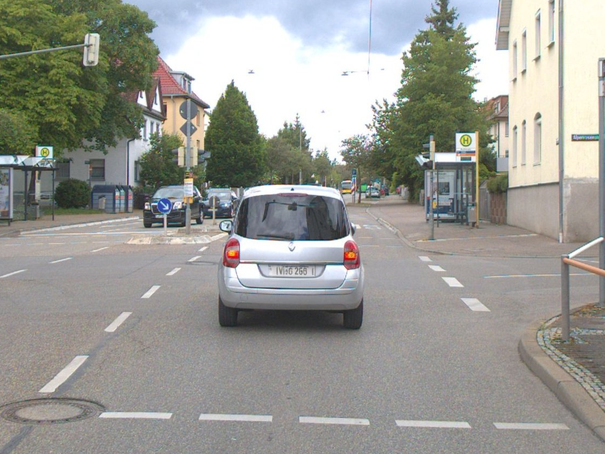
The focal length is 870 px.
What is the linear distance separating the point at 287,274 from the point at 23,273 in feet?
29.9

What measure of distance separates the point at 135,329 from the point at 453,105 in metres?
61.5

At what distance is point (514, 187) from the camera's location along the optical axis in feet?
109

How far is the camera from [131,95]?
177ft

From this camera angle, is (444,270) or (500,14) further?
(500,14)

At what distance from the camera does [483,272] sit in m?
17.9

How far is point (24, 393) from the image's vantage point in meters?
6.65

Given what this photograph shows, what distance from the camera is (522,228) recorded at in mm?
31470

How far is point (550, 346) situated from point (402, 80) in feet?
211

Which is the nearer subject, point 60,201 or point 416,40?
point 60,201

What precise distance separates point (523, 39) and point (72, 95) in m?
24.0

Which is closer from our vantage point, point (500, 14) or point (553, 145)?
point (553, 145)

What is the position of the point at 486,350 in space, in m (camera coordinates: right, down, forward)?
(1.84, 1.17, 8.89)

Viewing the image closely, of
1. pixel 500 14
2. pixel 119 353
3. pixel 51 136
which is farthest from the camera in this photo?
pixel 51 136

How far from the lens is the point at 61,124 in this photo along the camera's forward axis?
44595mm

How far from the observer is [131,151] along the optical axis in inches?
2449

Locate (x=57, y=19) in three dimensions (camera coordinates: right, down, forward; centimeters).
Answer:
(-1386, -1120, 4876)

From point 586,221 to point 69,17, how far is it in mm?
35114

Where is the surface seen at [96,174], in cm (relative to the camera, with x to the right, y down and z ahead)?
(-1460, -358, 6159)

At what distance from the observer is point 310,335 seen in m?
9.62

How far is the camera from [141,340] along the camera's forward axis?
358 inches

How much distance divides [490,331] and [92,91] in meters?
46.6

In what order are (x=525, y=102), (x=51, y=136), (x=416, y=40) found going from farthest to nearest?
1. (x=416, y=40)
2. (x=51, y=136)
3. (x=525, y=102)
